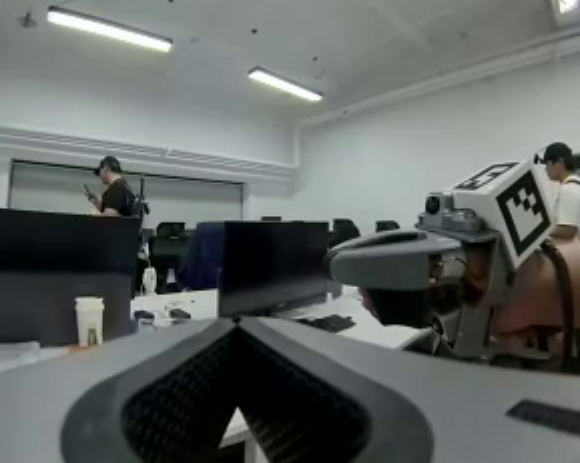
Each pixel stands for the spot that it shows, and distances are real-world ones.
### Tell me the distance between the spot at pixel (49, 59) and the spot at pixel (35, 189). Reply in plain English.
Straight line: 1.75 meters.

### Tell me the distance between the spot at pixel (253, 311) and the spot at pixel (201, 107). Reply in plain English.
Straight line: 3.84 meters.

### Tell me the distance between the spot at pixel (328, 69) and the spot at pixel (285, 191). Reply in plain English.
Straight line: 2.26 meters.

### How far does the spot at pixel (49, 59) lie from the point of view of this shot? Reply in plain English.
Estimated at 2.65 meters.

### For the spot at pixel (35, 189) and the spot at pixel (285, 191), whose distance to the camera is larger? Reply in plain English.
That would be the spot at pixel (285, 191).

